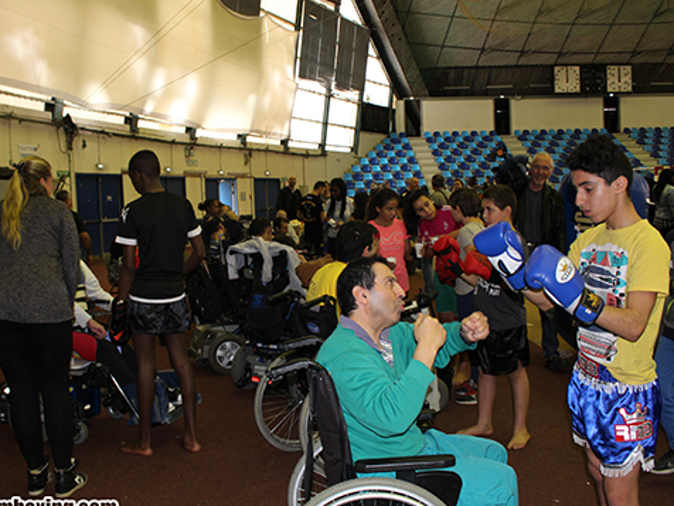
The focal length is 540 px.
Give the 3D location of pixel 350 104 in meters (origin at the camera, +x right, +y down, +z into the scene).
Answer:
(0.54, -6.20, 22.49)

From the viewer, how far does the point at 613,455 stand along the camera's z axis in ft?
5.96

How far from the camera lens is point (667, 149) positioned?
2516cm

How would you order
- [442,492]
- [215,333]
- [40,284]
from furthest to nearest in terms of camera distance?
[215,333]
[40,284]
[442,492]

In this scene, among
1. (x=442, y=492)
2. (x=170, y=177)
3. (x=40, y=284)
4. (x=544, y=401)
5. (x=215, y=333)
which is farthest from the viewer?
(x=170, y=177)

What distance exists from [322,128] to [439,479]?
20744 mm

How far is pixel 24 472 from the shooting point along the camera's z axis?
292 cm

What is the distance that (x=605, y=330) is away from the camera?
184cm

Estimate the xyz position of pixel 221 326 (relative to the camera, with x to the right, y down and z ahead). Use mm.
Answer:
(-1096, 697, 5024)

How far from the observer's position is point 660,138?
1016 inches

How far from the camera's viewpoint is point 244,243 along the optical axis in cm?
473

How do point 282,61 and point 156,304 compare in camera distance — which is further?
point 282,61

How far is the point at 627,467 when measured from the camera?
181 centimetres

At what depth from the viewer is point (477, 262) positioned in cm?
305

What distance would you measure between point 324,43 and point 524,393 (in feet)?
56.6

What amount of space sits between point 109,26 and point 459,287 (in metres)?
9.31

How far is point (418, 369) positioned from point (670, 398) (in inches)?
78.2

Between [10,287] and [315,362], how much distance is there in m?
1.67

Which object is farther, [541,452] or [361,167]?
[361,167]

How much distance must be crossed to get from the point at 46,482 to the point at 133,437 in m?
0.80

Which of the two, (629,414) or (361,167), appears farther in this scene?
(361,167)

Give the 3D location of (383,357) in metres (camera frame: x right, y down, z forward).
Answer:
(0.16, 0.36, 1.87)

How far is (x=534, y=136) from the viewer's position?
25.5m
